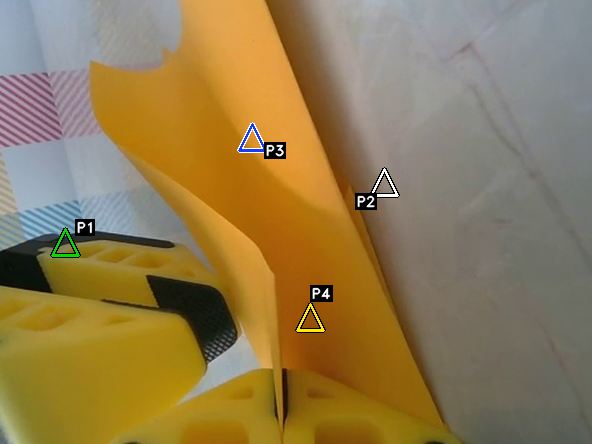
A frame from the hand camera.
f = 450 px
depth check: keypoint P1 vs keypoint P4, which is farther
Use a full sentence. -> Comparing keypoint P4 and keypoint P1, the more distant object is keypoint P1.
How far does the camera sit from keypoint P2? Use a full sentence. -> Looking through the camera, keypoint P2 is about 66 mm away.
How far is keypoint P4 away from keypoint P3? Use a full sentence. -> The distance separating keypoint P4 and keypoint P3 is roughly 37 mm.
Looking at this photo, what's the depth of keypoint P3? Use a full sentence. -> Looking through the camera, keypoint P3 is about 89 mm away.
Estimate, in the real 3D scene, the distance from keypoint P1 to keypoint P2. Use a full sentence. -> The Euclidean distance from keypoint P1 to keypoint P2 measures 112 mm.
